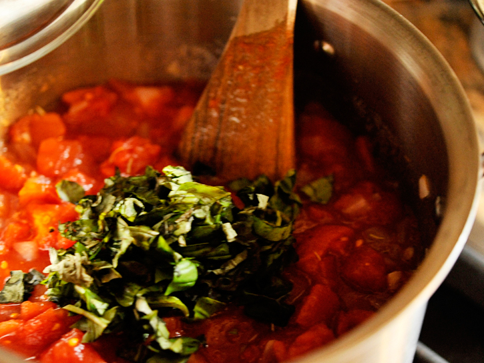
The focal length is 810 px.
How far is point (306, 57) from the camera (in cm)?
37.7
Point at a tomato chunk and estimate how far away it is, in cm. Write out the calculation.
Position in the image: (39, 332)
Edge pixels: (6, 346), (76, 316)
Apparent size = sqrt((76 - 6)^2 + (346 - 316)^2) = 76 px
Actual size: about 2.9 cm
Distance = focal length * actual size / apparent size = 810 * 2.9 / 76 = 30.9 cm
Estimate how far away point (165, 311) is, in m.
0.307
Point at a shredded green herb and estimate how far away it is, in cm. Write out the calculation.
Position in the image: (172, 258)
Edge pixels: (42, 282), (290, 234)
Apparent size = sqrt((290 - 42)^2 + (282 - 234)^2) = 253 px
Actual size: about 9.7 cm
Distance = focal length * actual size / apparent size = 810 * 9.7 / 253 = 31.1 cm
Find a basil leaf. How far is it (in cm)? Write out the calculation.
Position in the image: (92, 321)
Edge pixels: (62, 307), (108, 325)
Apparent size = sqrt((108 - 62)^2 + (325 - 307)^2) = 49 px
Actual size: about 1.8 cm
Distance = focal length * actual size / apparent size = 810 * 1.8 / 49 = 29.8 cm
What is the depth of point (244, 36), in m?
0.353
